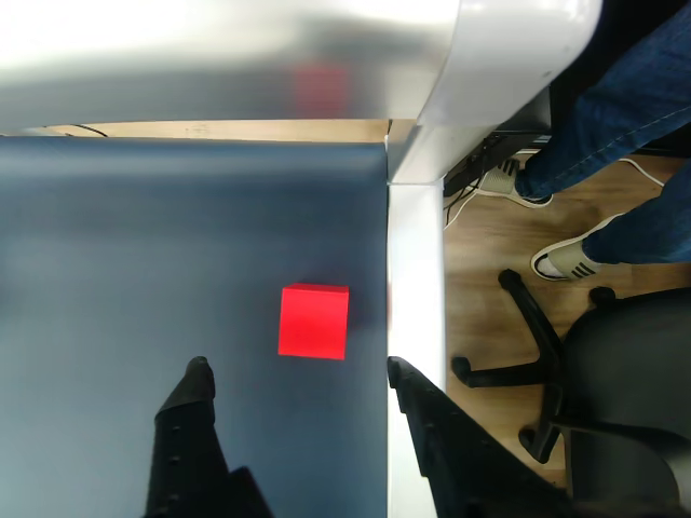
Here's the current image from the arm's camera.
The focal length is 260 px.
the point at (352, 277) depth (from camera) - 0.168 metres
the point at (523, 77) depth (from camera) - 0.076 metres
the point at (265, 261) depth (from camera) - 0.166 metres
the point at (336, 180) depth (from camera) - 0.164 metres
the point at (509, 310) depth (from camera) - 1.000 metres
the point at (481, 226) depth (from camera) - 0.976 metres
